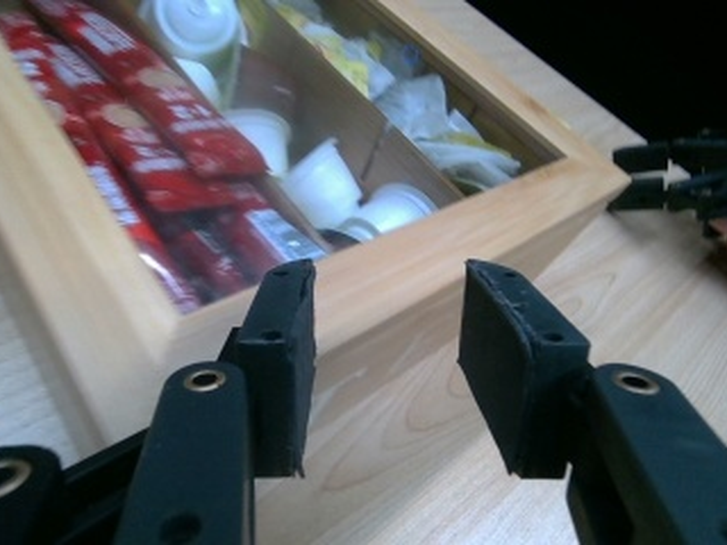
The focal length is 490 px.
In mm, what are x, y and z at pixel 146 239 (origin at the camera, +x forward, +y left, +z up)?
(133, 60, 9)

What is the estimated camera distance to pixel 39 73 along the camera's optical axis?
0.154 metres

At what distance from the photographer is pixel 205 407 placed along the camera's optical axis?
2.41 inches

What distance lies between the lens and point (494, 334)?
0.085 m

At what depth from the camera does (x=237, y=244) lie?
0.152m

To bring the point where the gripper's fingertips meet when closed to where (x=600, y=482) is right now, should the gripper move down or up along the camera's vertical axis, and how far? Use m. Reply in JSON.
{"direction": "down", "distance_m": 0.021}

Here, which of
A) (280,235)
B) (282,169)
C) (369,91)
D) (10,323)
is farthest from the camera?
(369,91)

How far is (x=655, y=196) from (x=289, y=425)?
0.368 m

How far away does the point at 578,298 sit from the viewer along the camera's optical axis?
0.306 metres

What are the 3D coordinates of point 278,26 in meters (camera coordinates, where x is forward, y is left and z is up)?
(0.244, 0.043, 0.123)

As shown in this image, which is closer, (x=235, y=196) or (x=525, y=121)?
(x=235, y=196)

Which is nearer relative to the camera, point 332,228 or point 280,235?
point 280,235

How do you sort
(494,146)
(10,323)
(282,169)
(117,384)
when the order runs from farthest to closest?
(494,146)
(282,169)
(10,323)
(117,384)

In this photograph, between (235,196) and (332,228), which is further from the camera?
(332,228)

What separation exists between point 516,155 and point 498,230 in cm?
8.1

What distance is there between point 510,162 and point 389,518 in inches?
6.07

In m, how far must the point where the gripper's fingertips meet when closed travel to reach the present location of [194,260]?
0.067

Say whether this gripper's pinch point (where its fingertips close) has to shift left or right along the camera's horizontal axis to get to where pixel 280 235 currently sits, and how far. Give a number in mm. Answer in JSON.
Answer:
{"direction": "left", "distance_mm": 30}

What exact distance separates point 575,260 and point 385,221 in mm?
184

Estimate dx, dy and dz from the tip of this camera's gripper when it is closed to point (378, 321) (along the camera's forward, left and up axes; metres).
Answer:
(0.014, 0.001, -0.005)

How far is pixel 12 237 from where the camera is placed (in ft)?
0.342

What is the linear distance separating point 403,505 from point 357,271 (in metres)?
0.107

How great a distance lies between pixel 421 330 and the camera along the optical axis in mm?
174

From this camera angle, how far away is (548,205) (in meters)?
0.189

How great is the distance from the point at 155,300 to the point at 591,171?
189 millimetres

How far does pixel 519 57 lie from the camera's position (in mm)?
524

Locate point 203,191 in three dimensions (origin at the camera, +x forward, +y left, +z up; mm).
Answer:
(148, 49, 25)
